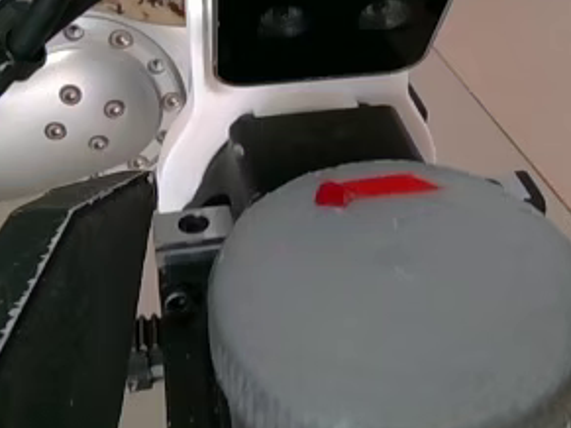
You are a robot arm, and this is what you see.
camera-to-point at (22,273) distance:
0.070 m.
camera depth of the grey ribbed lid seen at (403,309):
0.087 m.
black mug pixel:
Not found.
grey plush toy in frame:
No.
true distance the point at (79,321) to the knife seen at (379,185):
No knife in this image.
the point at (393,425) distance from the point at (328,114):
0.084 m.
